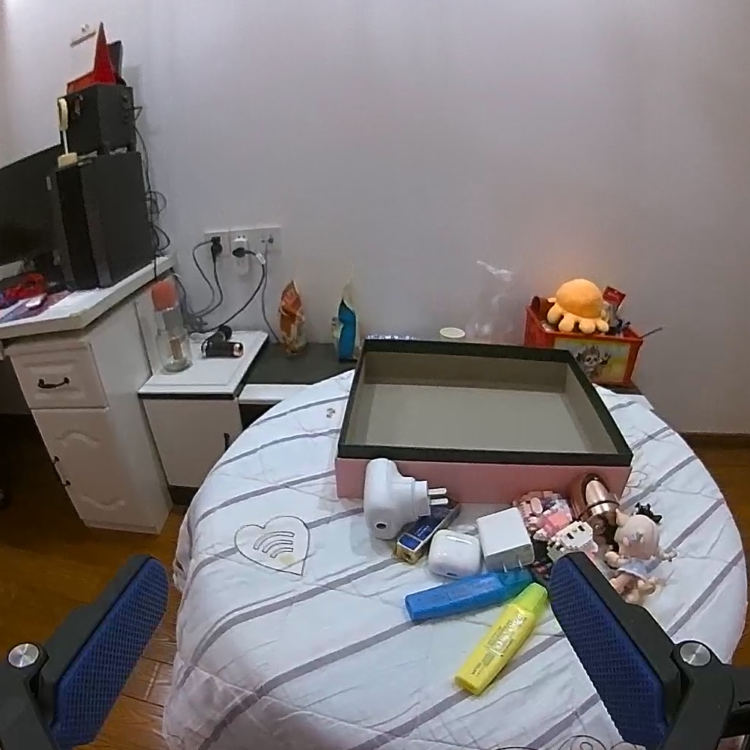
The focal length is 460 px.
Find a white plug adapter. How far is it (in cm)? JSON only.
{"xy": [396, 499], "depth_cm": 37.0}
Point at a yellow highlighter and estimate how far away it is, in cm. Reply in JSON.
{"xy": [513, 628], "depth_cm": 29.0}
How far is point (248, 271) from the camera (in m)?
1.376
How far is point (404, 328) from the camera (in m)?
1.446
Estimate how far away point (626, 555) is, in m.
0.320
